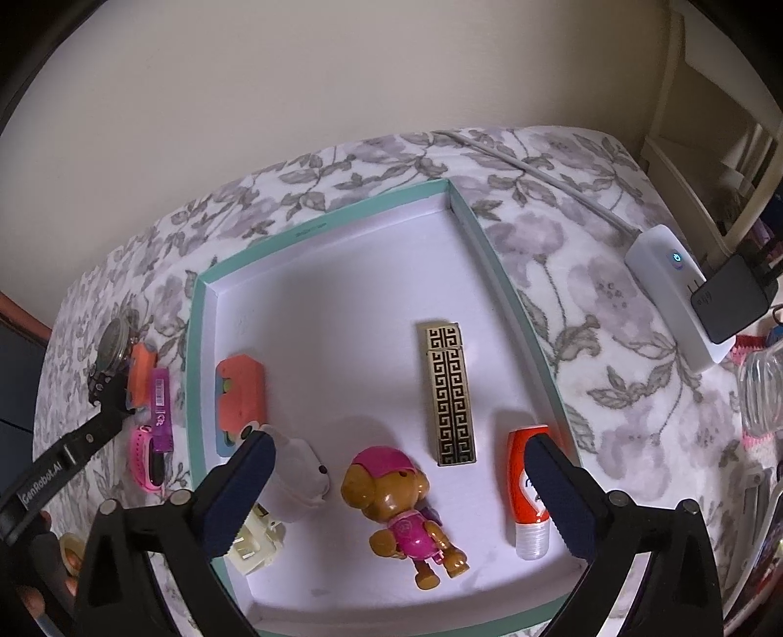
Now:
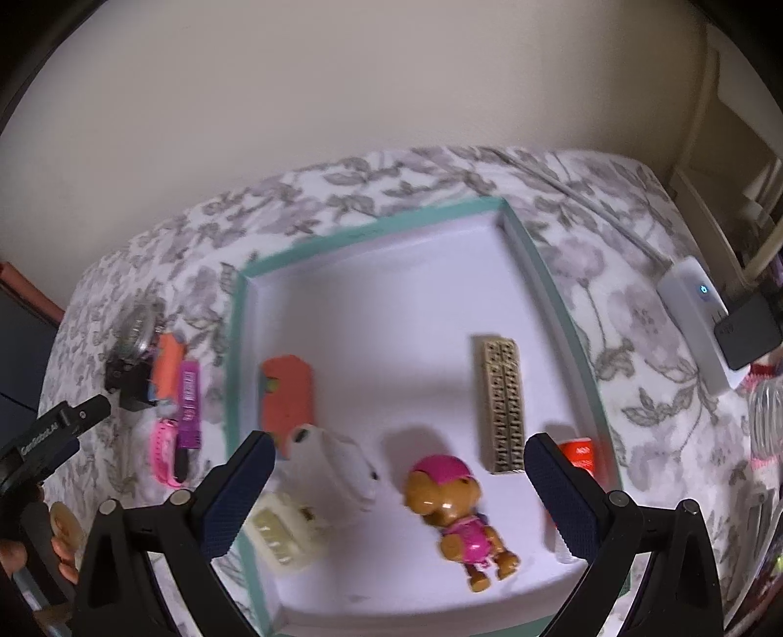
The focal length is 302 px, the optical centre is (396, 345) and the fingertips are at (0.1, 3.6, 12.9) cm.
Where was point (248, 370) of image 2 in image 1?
[207, 372]
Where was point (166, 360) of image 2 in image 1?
[140, 369]
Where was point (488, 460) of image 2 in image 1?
[435, 451]
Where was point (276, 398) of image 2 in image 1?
[230, 398]
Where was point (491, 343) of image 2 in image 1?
[434, 329]
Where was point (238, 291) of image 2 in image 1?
[196, 296]
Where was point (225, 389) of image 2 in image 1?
[187, 392]
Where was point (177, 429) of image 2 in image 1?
[151, 434]
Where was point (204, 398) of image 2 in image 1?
[174, 403]
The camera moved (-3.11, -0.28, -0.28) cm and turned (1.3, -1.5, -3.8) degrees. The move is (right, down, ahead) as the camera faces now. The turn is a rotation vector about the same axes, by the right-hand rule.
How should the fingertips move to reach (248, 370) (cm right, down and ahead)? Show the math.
Same point in image 1: (207, 372)
Lens distortion: too large to triangulate
Depth ~ 21.3 cm
Right of the camera ~ -11.5 cm
Down from the camera ~ 1.9 cm
Offset = (right, down, depth) - fingertips = (-11.5, 1.9, 21.3) - (0.1, 3.6, 12.9) = (-11.6, -1.7, 8.4) cm
If I closed now, would that point be between the fingertips? no
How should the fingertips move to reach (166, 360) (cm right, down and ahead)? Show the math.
Same point in image 1: (140, 369)
Lens distortion: too large to triangulate
Depth ~ 22.5 cm
Right of the camera ~ -21.9 cm
Down from the camera ~ 1.5 cm
Offset = (right, down, depth) - fingertips = (-21.9, 1.5, 22.5) - (0.1, 3.6, 12.9) = (-22.0, -2.1, 9.6) cm
If I closed now, would that point be between the fingertips? no
